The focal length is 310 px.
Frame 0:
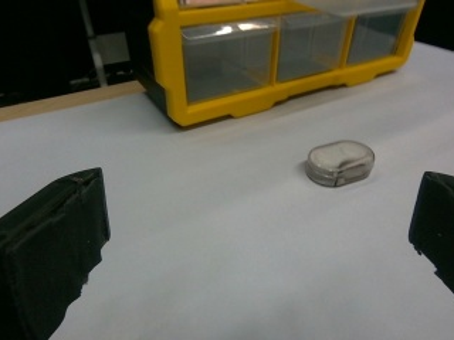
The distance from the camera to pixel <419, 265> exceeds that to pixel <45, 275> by 5.7 inches.
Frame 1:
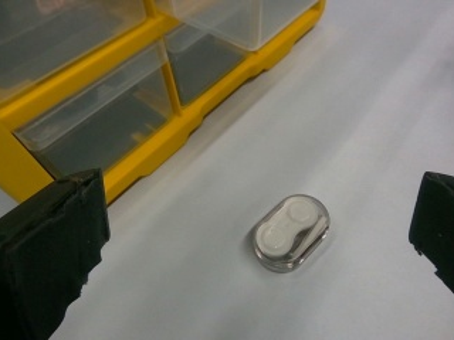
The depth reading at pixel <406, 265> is 8.8 inches.
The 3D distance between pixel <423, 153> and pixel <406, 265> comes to 4.5 inches.
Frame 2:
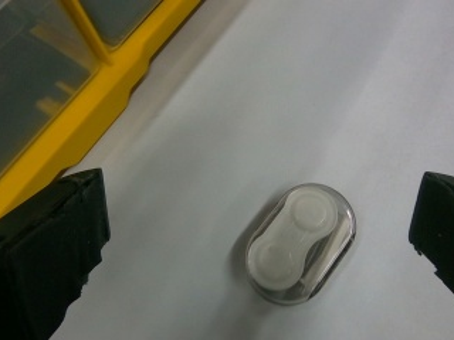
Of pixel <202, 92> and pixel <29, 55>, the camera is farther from pixel <202, 92>.
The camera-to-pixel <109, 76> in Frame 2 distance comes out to 7.2 inches.
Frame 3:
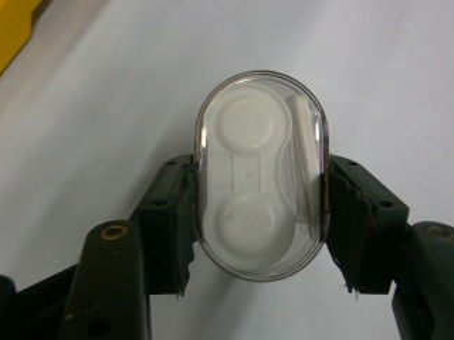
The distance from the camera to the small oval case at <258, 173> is 3.2 inches.
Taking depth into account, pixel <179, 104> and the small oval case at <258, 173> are 3.4 inches apart.
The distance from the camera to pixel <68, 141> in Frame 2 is 6.8 inches.
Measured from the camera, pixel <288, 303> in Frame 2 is 5.6 inches away.
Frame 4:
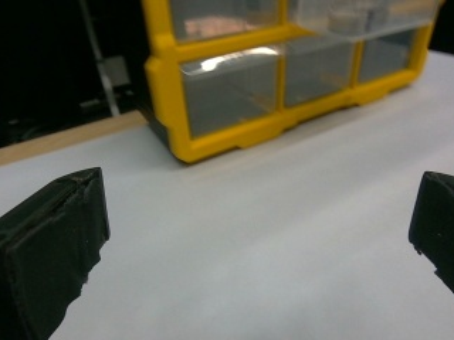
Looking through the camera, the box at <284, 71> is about 13.4 inches away.
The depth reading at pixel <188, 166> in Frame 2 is 7.3 inches.
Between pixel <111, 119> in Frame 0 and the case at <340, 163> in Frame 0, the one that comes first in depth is the case at <340, 163> in Frame 0.
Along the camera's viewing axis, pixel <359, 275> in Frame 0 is 7.9 inches out.
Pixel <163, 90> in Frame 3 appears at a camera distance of 6.1 inches.
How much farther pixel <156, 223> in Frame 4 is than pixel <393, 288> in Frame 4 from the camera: 2.5 inches.
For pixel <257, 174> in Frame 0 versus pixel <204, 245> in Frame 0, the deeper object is pixel <257, 174> in Frame 0.
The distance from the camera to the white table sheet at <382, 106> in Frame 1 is 12.6 inches.
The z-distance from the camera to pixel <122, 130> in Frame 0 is 13.7 inches.
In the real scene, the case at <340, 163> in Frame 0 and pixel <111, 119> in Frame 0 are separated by 10.4 inches, point to point.
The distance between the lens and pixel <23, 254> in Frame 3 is 5.3 inches.
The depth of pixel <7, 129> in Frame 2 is 6.0 inches.
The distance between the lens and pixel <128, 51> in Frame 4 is 13.5 inches.
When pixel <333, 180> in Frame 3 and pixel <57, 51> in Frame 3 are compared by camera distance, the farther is pixel <57, 51> in Frame 3.
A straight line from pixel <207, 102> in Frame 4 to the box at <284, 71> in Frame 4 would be 3.8 inches long.
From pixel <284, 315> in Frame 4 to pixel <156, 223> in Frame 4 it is 5.1 inches.
